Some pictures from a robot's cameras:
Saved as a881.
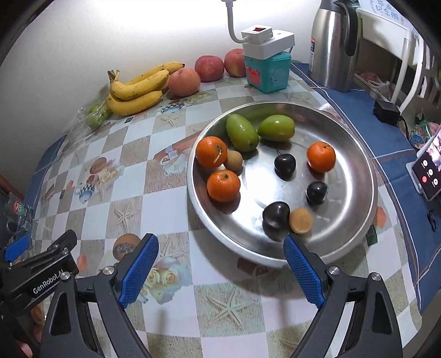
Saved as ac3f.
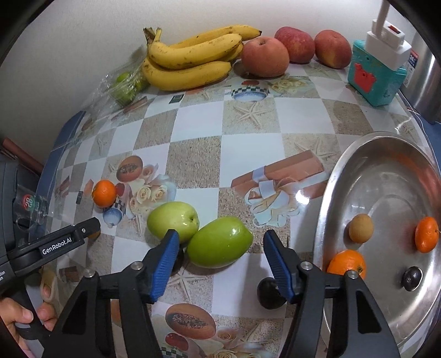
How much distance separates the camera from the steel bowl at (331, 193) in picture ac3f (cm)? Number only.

10.8

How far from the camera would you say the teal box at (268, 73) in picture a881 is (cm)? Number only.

25.5

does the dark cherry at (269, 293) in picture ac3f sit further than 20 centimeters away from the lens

no

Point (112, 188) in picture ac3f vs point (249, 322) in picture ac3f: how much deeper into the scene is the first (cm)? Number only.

7.5

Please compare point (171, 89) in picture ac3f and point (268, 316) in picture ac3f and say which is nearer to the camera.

point (268, 316) in picture ac3f

